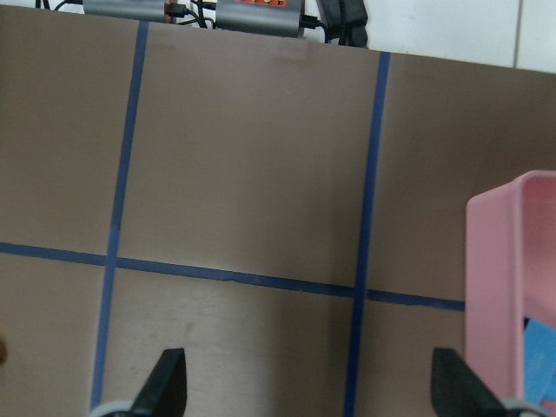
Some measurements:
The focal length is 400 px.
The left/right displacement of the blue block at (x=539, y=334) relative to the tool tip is 22.7 centimetres right.
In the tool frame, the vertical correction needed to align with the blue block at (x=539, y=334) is 8.2 centimetres down.
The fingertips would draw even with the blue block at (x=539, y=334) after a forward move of 20.6 centimetres.
